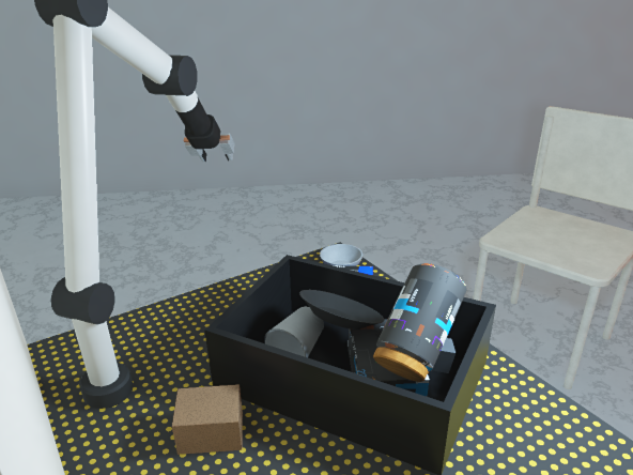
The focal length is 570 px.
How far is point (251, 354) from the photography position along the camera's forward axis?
0.83m

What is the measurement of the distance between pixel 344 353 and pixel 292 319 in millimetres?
117

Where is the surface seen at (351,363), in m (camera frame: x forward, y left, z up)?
(0.945, -0.057, -0.211)

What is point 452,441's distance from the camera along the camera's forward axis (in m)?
0.79

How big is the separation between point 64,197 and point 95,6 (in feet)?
0.83

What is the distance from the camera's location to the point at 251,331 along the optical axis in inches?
38.32

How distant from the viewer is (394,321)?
2.586 feet

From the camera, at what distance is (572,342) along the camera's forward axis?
89.88 inches

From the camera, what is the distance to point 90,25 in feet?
2.38

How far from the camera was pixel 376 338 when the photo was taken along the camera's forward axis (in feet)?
3.01

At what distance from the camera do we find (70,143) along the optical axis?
75.0 cm

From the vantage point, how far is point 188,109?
982 millimetres

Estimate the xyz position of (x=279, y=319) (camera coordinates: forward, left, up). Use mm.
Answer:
(1064, 71, -156)

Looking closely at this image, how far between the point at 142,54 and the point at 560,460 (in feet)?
2.71

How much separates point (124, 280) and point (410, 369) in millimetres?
2255

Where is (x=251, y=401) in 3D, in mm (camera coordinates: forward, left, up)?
(883, 103, -262)

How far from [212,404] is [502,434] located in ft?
1.39

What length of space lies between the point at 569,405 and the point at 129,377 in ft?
2.27
